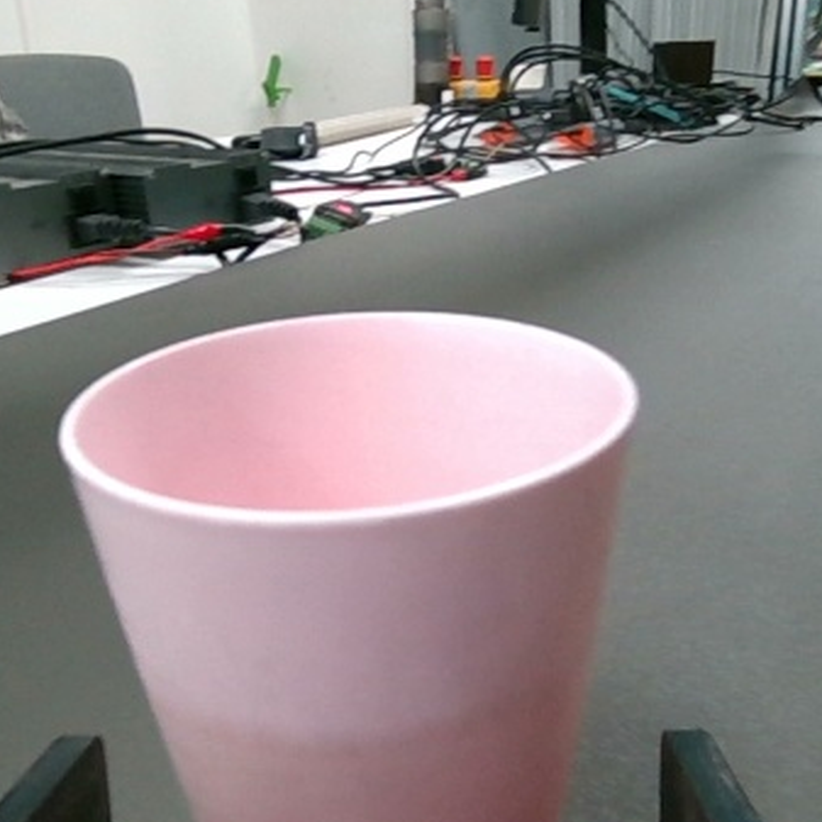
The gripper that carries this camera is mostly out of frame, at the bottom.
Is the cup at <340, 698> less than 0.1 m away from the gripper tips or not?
Yep.

